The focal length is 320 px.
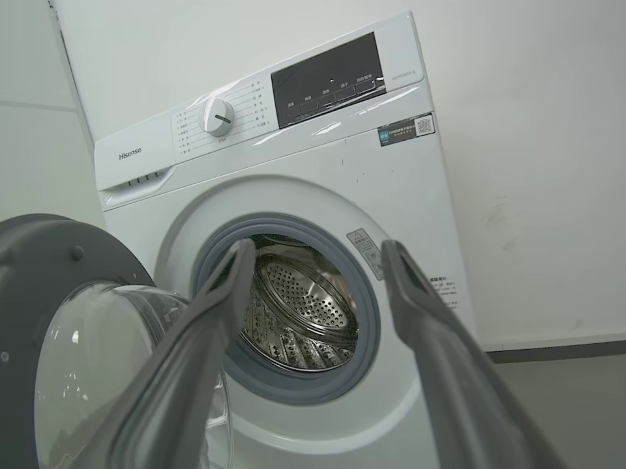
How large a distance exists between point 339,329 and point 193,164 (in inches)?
23.90

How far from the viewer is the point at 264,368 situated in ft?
2.03

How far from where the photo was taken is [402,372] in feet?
1.59

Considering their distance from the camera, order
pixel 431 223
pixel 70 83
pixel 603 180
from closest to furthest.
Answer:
1. pixel 431 223
2. pixel 603 180
3. pixel 70 83

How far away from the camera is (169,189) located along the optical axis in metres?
0.54

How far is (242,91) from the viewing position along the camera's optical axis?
18.67 inches

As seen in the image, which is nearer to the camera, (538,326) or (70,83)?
(538,326)

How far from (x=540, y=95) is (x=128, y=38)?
1411 millimetres

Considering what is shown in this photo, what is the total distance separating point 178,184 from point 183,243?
0.11 metres

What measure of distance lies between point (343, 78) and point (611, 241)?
0.89 metres

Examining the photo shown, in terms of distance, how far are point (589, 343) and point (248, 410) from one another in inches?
37.88

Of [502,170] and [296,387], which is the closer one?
[296,387]

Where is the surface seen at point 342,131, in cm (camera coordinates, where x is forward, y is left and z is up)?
(42.3, -3.8, 13.6)

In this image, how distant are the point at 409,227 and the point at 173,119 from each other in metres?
0.41

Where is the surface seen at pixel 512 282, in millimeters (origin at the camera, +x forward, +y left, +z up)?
(944, -592, -141)

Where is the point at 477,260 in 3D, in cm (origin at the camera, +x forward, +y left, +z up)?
(96.3, -49.5, -7.7)

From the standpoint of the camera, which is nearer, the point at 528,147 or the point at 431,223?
the point at 431,223

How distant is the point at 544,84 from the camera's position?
81.0cm

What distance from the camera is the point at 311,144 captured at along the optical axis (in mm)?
441

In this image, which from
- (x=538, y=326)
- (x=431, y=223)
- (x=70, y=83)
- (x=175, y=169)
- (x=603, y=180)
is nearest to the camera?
(x=431, y=223)

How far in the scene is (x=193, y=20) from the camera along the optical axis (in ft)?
3.58

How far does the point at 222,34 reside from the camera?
106.2 centimetres

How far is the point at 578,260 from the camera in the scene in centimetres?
87.0
